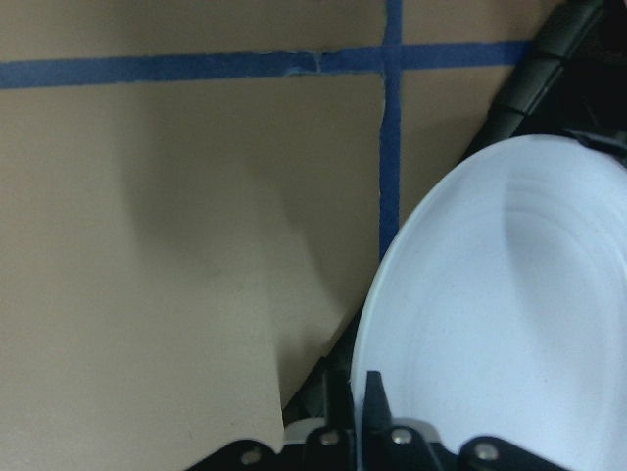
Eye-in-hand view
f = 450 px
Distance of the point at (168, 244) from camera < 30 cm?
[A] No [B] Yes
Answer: [B] Yes
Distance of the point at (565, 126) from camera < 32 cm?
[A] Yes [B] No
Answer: [A] Yes
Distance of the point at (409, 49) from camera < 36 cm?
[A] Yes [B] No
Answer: [A] Yes
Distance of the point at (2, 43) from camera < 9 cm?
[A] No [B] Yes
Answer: [A] No
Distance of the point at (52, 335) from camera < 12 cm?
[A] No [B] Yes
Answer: [A] No
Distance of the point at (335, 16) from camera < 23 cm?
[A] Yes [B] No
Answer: [A] Yes
